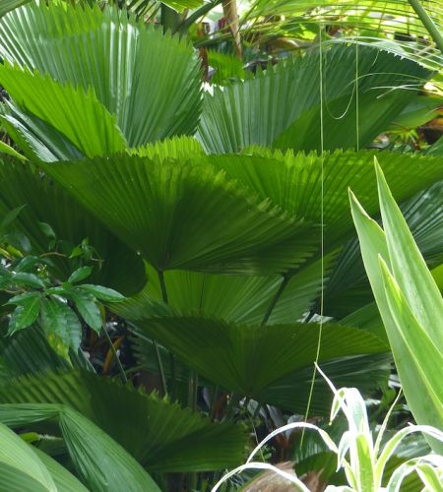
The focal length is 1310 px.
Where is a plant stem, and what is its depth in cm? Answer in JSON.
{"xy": [170, 354], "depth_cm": 386.3}
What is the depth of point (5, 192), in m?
3.642
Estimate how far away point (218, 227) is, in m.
3.381
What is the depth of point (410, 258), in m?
2.584
